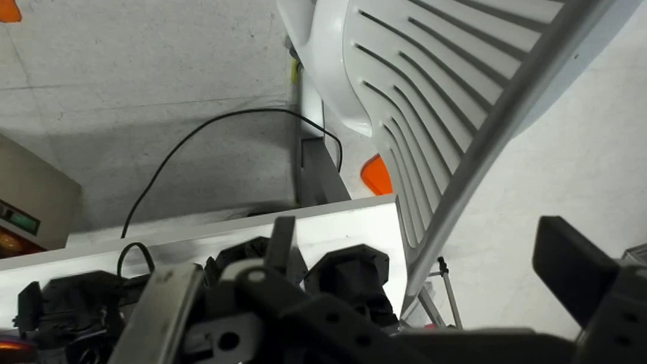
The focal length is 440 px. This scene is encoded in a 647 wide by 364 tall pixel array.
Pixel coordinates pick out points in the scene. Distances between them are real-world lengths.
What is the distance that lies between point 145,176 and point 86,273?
0.692 m

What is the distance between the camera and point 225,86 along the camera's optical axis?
1.168m

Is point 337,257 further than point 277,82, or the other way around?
point 277,82

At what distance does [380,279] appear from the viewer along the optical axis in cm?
74.9

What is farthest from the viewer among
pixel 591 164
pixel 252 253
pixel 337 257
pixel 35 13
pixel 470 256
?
pixel 470 256

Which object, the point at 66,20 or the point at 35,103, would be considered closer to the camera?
the point at 66,20

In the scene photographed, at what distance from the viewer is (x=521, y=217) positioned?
184.7cm

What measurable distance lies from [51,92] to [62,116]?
0.210ft

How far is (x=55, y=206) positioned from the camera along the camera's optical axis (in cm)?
111.8

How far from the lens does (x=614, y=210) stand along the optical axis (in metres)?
1.985

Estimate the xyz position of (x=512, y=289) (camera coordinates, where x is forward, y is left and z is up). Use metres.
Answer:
(2.212, -0.971, -0.553)

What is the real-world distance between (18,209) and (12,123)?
22.4 centimetres

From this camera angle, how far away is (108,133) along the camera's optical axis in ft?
3.830

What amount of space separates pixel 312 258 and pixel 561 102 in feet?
3.979

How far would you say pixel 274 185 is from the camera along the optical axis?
1.409m

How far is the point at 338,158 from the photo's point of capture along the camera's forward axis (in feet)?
4.642

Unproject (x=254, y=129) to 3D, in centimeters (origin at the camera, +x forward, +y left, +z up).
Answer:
(126.7, 19.6, 14.9)
